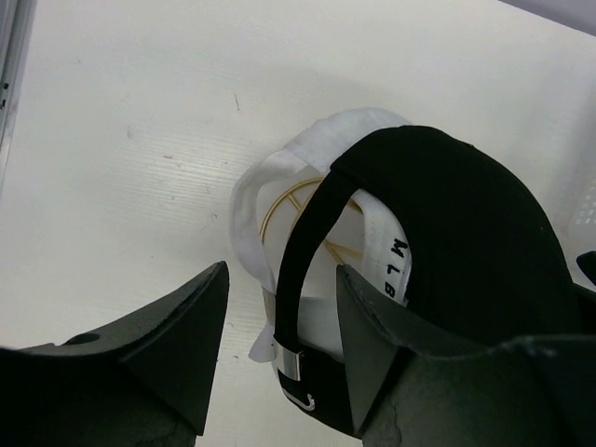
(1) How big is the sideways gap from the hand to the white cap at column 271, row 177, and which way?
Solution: 0.7 cm left
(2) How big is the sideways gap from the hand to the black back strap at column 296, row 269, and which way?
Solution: 0.5 cm right
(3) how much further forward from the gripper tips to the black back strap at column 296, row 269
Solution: about 0.5 cm
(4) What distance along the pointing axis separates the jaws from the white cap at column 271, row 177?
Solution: about 4.6 cm
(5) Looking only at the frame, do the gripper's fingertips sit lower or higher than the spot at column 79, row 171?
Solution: lower
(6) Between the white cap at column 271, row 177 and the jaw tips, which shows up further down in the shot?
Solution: the jaw tips
